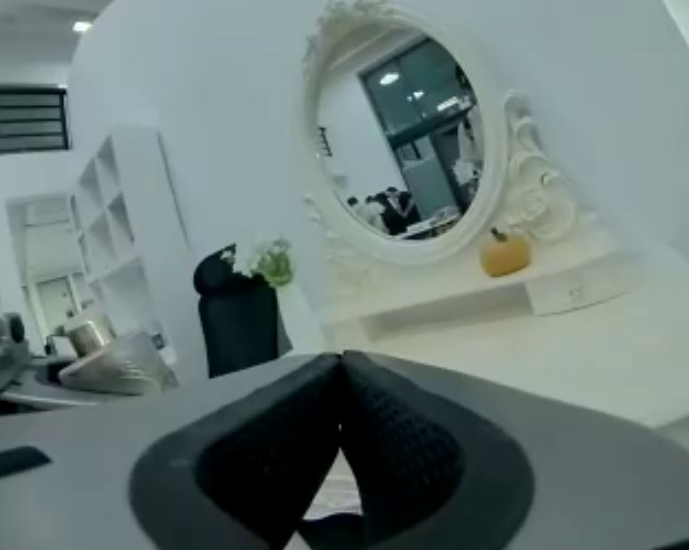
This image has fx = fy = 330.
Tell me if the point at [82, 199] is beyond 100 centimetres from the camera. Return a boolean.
true

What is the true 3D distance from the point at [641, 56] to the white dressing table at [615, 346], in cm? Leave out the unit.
55.6

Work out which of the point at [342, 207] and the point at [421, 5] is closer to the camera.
point at [421, 5]

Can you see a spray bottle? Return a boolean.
false

